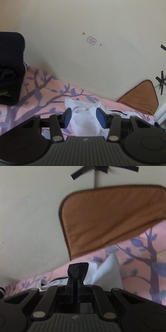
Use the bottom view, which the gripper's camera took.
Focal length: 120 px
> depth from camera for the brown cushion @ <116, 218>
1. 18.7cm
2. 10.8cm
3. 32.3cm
3
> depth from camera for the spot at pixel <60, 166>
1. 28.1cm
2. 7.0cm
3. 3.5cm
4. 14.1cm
1
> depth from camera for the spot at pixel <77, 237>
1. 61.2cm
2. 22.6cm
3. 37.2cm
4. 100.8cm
3
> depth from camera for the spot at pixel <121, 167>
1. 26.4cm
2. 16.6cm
1
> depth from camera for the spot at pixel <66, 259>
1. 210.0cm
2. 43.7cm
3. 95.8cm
2
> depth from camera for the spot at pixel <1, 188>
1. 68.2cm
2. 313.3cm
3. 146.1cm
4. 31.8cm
4
